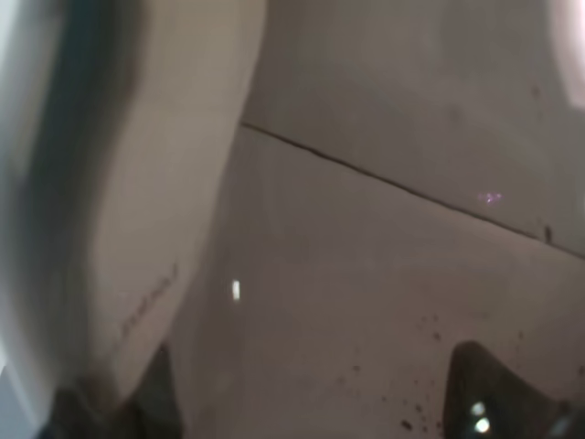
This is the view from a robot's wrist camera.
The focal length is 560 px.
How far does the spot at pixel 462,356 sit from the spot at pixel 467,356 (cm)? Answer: 0.2
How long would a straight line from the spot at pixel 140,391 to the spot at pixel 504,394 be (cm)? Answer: 6.2
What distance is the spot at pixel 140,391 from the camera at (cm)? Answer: 9.9
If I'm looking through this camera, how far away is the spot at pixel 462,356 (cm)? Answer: 11.5
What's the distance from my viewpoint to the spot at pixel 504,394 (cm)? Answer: 9.3
